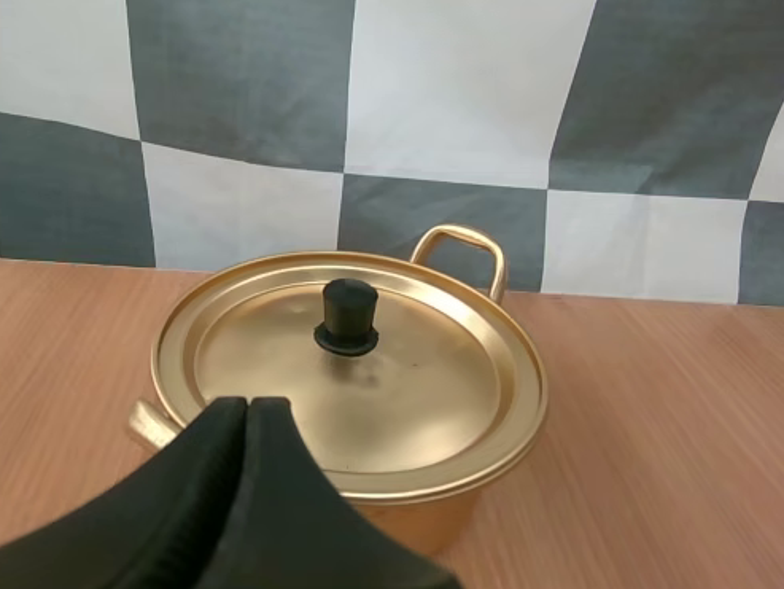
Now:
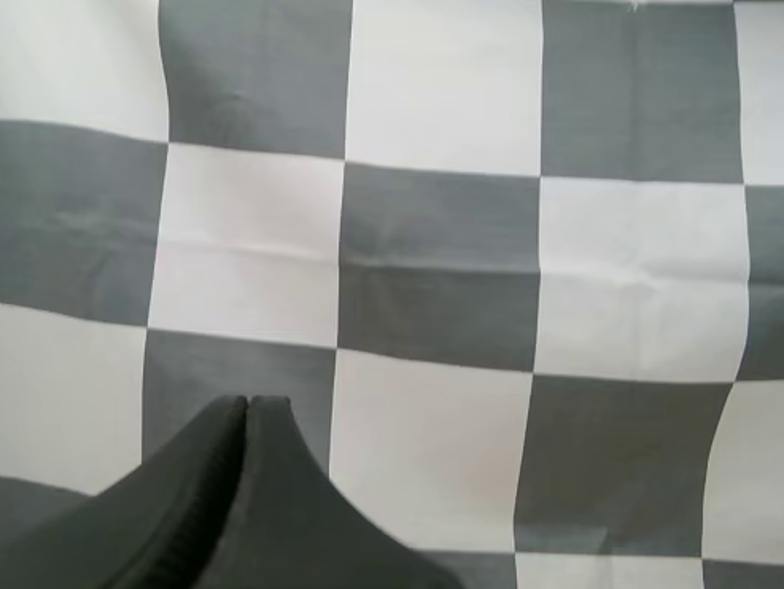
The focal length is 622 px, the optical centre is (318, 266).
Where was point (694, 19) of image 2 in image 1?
out of view
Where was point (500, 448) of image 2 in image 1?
[548, 67]
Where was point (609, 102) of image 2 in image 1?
out of view
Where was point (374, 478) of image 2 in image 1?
[399, 101]
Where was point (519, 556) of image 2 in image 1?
[551, 192]
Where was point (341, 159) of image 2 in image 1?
out of view
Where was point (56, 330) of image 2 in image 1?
out of view
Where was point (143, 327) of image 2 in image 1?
out of view
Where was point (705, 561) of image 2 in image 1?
[751, 202]
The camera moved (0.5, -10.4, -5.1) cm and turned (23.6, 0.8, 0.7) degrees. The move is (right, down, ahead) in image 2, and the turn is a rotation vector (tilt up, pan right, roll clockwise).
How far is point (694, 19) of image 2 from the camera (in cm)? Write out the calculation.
Same point in image 1: out of view, so can't triangulate
Depth ≈ 50.5 cm
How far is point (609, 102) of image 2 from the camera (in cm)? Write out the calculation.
Same point in image 1: out of view, so can't triangulate
Depth ≈ 49.7 cm
